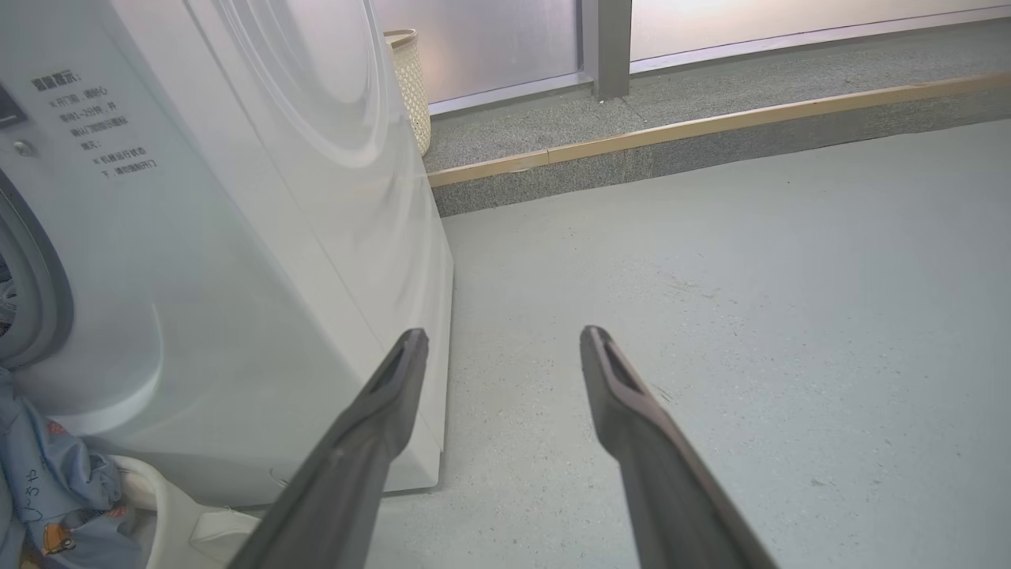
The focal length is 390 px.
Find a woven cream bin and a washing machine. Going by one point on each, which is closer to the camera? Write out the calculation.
Woven cream bin: at (401, 38), depth ≈ 70.6 cm
Washing machine: at (226, 265), depth ≈ 20.6 cm
Compare the depths: 20.6 < 70.6
Closer to the camera: washing machine
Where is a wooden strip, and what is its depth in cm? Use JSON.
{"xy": [517, 163], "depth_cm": 80.7}
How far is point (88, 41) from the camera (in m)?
0.14
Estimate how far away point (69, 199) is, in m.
0.19
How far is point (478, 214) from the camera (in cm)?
86.5
